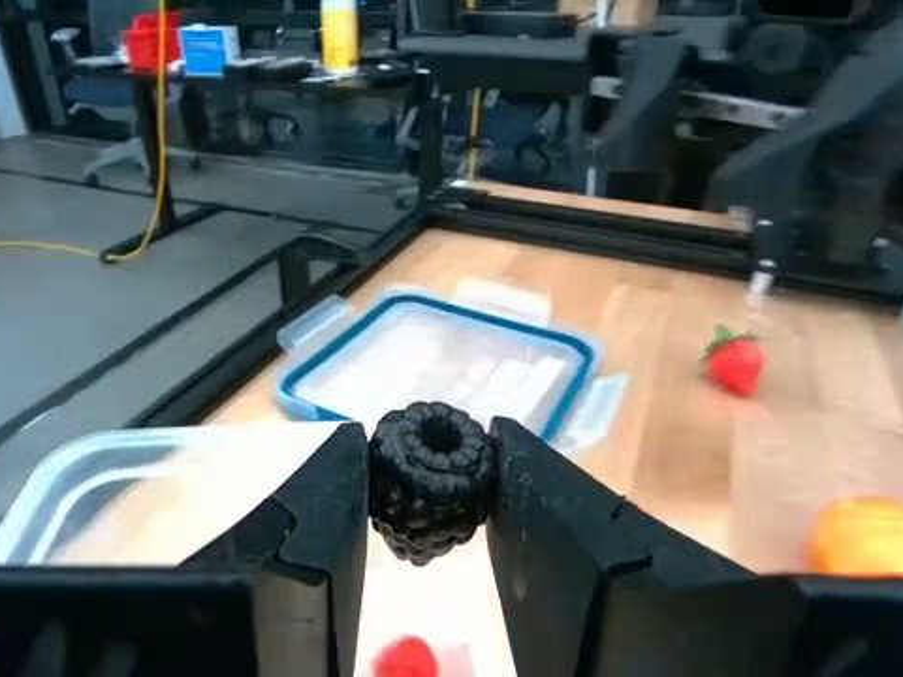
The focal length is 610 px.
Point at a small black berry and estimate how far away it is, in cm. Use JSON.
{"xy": [427, 482], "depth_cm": 9.2}
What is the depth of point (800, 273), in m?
0.501
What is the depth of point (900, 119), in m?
0.221
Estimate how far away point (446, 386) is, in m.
0.388
